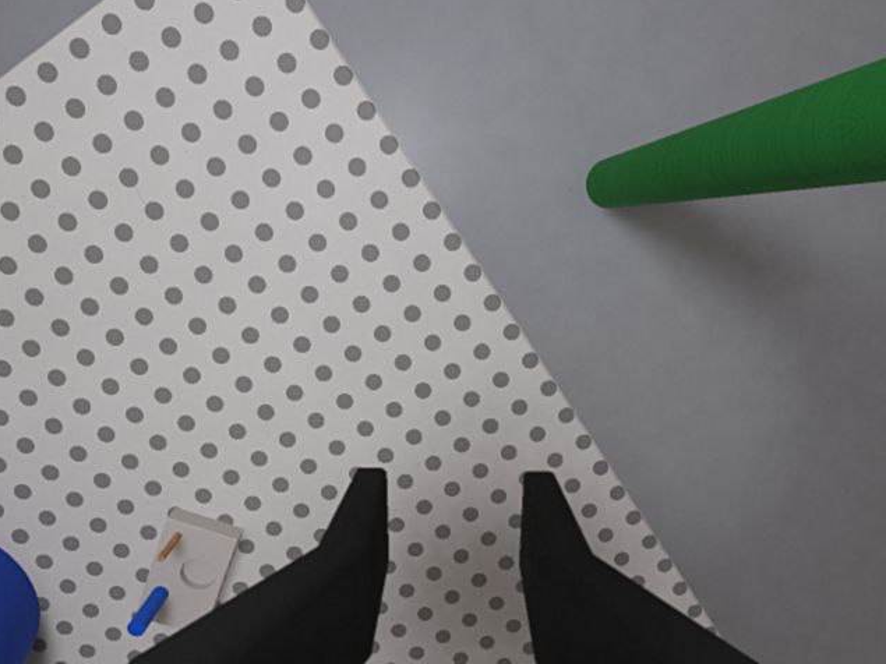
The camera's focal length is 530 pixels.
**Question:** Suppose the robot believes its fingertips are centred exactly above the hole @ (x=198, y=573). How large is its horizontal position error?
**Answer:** approximately 24.0 cm

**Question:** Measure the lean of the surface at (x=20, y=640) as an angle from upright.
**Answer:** approximately 12°

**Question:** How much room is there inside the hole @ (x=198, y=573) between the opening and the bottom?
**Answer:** approximately 0.5 cm

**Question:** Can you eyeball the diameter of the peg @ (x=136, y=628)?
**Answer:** approximately 1.2 cm

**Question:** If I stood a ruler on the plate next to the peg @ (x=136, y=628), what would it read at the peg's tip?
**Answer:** approximately 3.3 cm

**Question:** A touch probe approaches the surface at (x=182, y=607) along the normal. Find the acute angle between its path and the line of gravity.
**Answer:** approximately 0°

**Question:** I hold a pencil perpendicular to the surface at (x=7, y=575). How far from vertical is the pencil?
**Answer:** approximately 76°

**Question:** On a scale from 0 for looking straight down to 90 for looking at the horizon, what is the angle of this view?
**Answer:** approximately 12°

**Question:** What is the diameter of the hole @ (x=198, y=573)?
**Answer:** approximately 2.5 cm

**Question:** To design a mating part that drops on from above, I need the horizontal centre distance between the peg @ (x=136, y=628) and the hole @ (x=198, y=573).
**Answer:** approximately 3.1 cm

